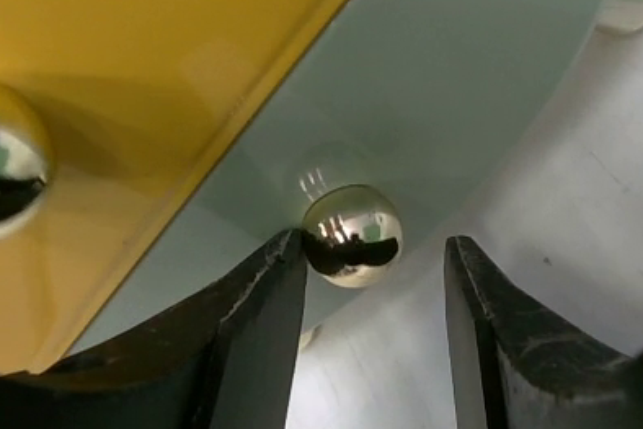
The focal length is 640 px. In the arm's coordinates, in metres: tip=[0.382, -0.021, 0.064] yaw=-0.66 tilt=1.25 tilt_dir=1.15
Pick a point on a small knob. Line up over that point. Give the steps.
Small knob: at (353, 234)
Spot straight below the gripper: (374, 249)
Error right in the image ≈ 0.009 m (as if seen from straight overhead; perspective puts the point's pixel left of the landing spot)
Error up in the image ≈ 0.000 m
Image right, in the arm's axes = (cos(yaw), sin(yaw)) = (cos(-0.66), sin(-0.66)) = (0.790, -0.613)
Image up, in the arm's axes = (-sin(yaw), cos(yaw)) = (0.613, 0.790)
Move = error right * image right + error up * image up = 0.009 * (0.790, -0.613) + 0.000 * (0.613, 0.790) = (0.007, -0.006) m
Target = tip + move = (0.382, -0.021) + (0.007, -0.006) = (0.389, -0.027) m
Distance to move = sqrt(0.007^2 + (-0.006)^2) = 0.009 m
Lined up before moving (within 0.02 m)? 0.009 < 0.02, so yes
